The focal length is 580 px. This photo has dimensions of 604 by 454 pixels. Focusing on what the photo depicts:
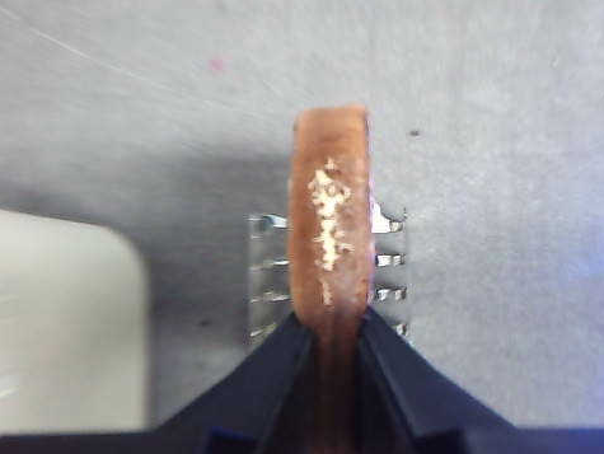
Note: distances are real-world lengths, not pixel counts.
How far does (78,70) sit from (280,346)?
34.6cm

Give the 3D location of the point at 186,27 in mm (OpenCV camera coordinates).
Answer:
(-75, -129, 373)

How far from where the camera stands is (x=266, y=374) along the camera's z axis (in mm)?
97

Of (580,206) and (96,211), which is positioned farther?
(96,211)

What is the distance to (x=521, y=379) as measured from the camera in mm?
297

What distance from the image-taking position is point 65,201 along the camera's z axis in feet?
1.27

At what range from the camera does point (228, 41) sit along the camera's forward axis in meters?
0.36

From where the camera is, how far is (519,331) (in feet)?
0.98

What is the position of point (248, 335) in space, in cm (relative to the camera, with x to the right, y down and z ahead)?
(-3.1, 6.3, 34.3)

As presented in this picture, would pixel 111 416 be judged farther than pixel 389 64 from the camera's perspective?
No

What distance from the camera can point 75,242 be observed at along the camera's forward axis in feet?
0.97

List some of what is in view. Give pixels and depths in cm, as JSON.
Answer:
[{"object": "rack", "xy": [388, 266], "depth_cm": 32.3}, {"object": "bread", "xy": [331, 216], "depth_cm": 11.6}]

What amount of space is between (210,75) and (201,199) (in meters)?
0.08

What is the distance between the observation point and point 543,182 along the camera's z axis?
30.1cm

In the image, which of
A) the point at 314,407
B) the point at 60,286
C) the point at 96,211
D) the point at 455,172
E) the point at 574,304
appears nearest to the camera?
the point at 314,407

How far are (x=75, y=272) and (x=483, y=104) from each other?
22.8 cm

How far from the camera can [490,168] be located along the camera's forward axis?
12.20 inches

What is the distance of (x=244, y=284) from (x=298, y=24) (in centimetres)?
16.1
